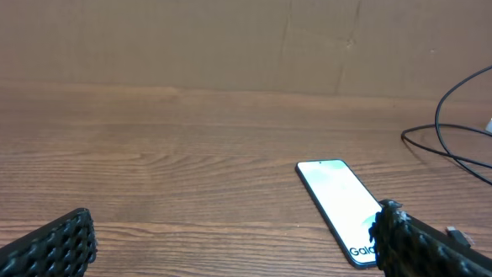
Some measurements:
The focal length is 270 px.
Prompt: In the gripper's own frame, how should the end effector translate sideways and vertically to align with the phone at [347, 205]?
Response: right: 14.5 cm, down: 15.5 cm

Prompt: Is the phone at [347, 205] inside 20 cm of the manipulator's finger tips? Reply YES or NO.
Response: NO

